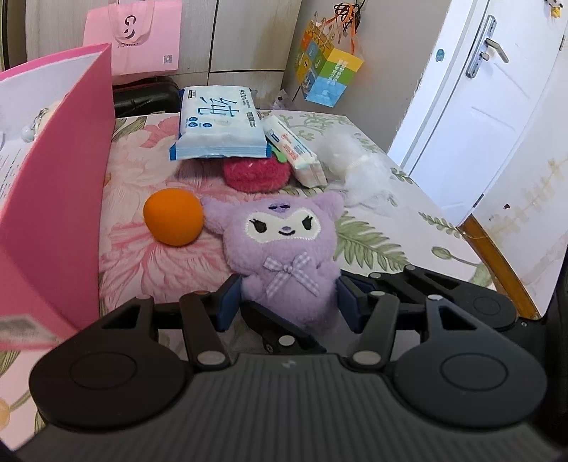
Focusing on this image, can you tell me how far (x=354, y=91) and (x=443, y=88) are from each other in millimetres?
280

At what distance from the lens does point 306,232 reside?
0.161m

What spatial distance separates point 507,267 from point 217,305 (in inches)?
65.61

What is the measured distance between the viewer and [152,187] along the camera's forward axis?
218 millimetres

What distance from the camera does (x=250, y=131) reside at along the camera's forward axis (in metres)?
0.214

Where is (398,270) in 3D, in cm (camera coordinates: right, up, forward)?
(9.8, -4.5, 21.5)

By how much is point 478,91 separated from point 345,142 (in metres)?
0.738

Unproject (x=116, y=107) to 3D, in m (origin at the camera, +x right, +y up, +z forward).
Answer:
(-0.488, 0.320, 0.593)

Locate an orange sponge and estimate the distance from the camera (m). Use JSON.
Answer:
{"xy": [173, 217], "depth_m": 0.159}

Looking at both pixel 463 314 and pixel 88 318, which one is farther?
pixel 88 318

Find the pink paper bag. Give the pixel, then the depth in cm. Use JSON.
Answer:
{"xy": [142, 36], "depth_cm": 55.4}

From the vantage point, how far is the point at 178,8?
56.2cm

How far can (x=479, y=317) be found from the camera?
106 mm

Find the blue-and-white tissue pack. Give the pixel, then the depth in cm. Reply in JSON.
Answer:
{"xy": [219, 125], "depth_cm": 21.1}

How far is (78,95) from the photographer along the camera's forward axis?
0.382 feet

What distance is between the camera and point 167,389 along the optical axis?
0.046 meters

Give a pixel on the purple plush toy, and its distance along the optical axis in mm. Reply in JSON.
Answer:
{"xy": [284, 249], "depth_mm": 151}

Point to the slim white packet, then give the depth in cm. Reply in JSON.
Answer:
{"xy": [295, 153], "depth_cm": 23.1}

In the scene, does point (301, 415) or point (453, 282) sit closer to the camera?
point (301, 415)

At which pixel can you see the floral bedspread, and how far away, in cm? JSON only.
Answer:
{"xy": [142, 256], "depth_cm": 17.0}

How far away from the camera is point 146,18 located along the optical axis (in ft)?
1.749

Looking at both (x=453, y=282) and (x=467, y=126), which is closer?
(x=453, y=282)

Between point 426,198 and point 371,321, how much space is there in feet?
0.931
